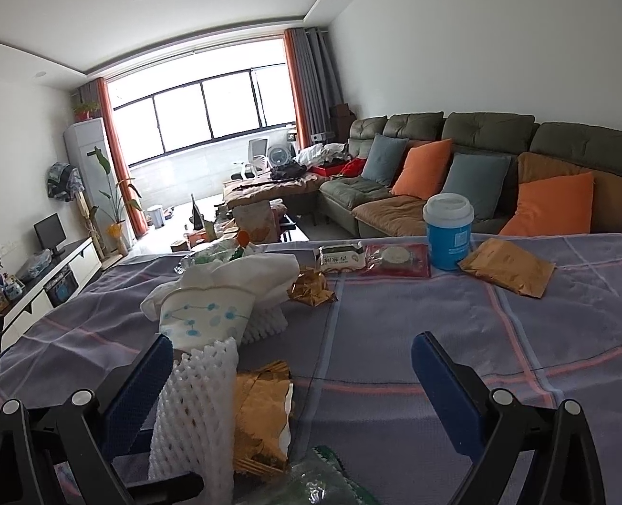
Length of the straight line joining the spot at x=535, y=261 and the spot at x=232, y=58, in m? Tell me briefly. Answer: Somewhere around 4.54 meters.
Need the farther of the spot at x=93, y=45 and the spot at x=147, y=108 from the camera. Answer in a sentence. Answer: My answer is the spot at x=147, y=108.
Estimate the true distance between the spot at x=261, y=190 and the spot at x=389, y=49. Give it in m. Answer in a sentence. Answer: It's about 1.81 meters.
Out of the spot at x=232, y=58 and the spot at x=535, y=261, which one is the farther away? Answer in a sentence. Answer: I'd go with the spot at x=232, y=58.
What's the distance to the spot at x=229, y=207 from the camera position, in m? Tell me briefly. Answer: 2.07 meters, roughly.
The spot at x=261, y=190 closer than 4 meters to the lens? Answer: Yes.
